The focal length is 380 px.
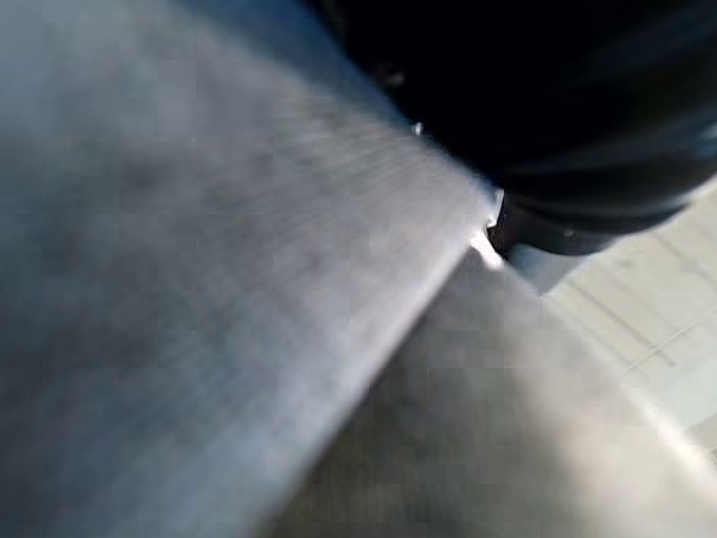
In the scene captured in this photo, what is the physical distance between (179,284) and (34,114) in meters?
0.040

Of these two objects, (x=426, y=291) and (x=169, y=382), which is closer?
(x=426, y=291)

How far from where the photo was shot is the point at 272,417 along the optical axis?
0.290ft

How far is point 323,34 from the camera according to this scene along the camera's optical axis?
0.073 meters

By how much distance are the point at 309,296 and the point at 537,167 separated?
54 mm

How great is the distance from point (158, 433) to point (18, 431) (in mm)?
25

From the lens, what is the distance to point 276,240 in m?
0.080

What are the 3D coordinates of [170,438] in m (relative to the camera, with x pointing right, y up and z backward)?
(-0.042, -0.038, -0.081)

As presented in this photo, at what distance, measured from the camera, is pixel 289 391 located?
69 mm

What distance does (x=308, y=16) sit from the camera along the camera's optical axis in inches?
2.84

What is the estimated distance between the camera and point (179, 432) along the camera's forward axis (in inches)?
3.25

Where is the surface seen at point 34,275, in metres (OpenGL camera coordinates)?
(-0.052, -0.001, -0.060)

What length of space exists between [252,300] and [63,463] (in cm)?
5.1

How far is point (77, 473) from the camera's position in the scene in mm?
74

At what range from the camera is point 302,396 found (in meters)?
0.069

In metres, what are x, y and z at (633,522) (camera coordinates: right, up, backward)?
(0.035, -0.032, -0.045)

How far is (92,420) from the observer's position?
0.078 m
